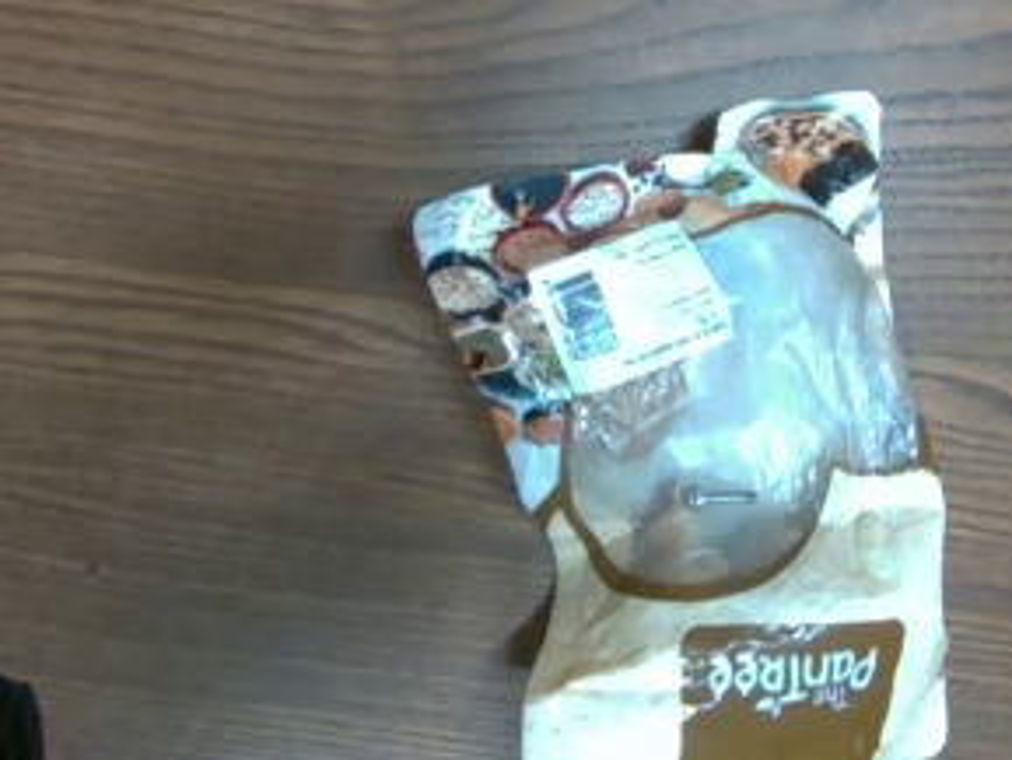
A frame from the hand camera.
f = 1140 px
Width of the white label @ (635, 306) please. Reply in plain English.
Side to side, the width of the white label @ (635, 306) is about 1.9 in.
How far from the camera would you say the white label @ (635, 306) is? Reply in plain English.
From the viewpoint of this photo, the white label @ (635, 306) is 12.5 in away.
